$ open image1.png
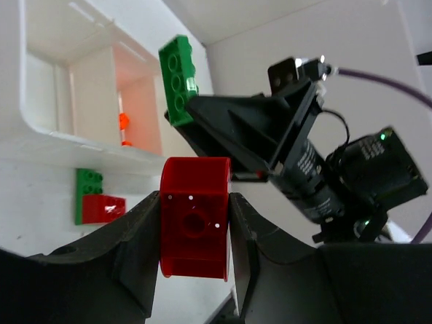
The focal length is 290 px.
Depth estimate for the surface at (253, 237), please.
3.4 in.
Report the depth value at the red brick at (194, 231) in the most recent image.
5.1 in.
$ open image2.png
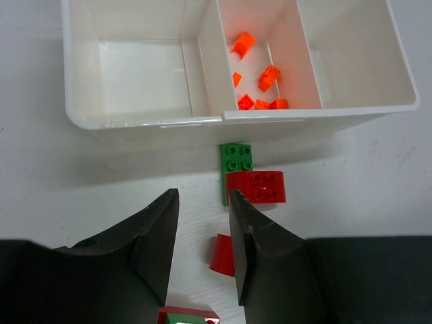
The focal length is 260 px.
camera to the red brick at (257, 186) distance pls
9.9 in.
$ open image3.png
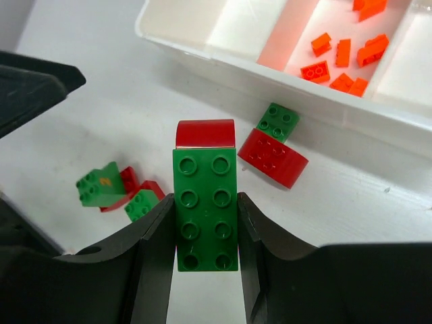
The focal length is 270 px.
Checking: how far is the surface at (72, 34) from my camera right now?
17.3 in.
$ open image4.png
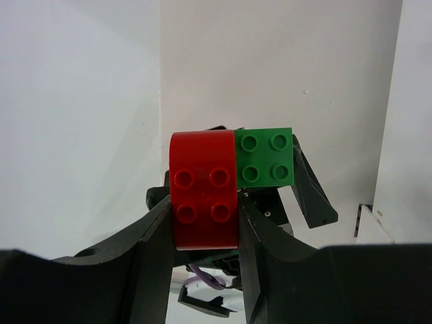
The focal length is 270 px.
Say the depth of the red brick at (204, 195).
4.9 in.
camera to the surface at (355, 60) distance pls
24.2 in.
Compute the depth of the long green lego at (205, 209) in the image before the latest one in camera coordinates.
5.1 in.
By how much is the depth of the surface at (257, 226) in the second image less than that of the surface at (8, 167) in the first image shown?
6.3 in.
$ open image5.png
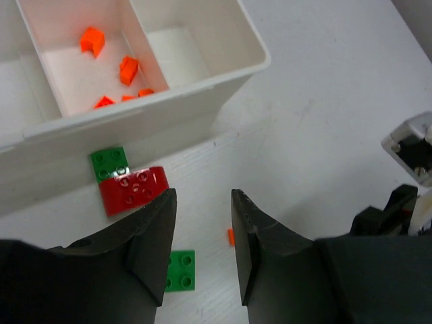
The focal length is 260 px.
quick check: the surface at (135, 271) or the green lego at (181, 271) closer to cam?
The surface at (135, 271).
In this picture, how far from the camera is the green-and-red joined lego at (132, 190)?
9.3 in.
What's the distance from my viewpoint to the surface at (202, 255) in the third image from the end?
5.1 in.
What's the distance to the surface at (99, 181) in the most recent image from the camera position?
9.7 in.
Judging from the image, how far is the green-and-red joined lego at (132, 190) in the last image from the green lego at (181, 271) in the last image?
3.2 in.
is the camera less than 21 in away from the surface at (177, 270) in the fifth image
Yes.
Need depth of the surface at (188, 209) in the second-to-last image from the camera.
4.9 in.
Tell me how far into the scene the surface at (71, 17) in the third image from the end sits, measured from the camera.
17.6 in.
